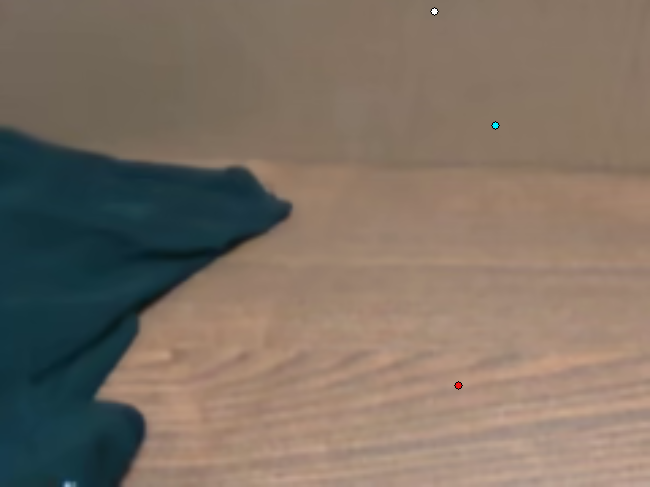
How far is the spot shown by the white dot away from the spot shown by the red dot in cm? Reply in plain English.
Roughly 29.5 cm.
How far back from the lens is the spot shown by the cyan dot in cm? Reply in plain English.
Close to 57.1 cm.
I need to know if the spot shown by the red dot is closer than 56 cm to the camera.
Yes.
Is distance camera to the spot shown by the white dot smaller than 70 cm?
Yes.
